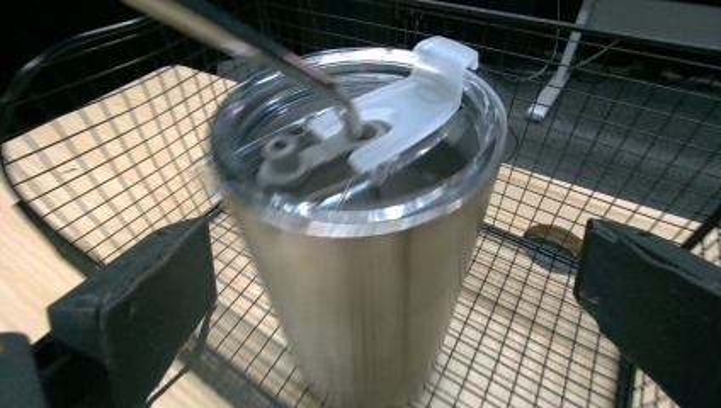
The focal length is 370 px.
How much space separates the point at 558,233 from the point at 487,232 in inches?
2.37

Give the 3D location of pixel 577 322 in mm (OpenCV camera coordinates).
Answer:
(153, 83, 258)

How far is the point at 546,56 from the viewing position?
182.2 cm

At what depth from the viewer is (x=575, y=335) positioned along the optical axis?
0.252m

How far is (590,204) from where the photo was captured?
0.333m

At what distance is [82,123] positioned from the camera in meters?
0.430

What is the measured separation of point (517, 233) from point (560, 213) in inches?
1.91

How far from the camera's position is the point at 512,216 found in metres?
0.328

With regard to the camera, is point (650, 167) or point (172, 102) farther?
point (650, 167)

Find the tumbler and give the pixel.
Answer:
(366, 298)

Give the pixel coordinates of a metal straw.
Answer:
(255, 43)

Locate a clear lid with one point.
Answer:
(357, 145)

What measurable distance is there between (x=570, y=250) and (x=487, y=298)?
0.090 meters

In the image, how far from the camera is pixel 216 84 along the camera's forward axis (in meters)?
0.511

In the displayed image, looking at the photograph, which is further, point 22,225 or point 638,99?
point 638,99

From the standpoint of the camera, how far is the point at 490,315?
264 millimetres

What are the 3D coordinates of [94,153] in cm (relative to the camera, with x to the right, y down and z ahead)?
(-29.6, -5.5, 40.9)

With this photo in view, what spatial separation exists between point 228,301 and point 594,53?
2.017m

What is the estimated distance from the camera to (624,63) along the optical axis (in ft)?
5.996

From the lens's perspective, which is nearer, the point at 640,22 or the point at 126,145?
the point at 126,145
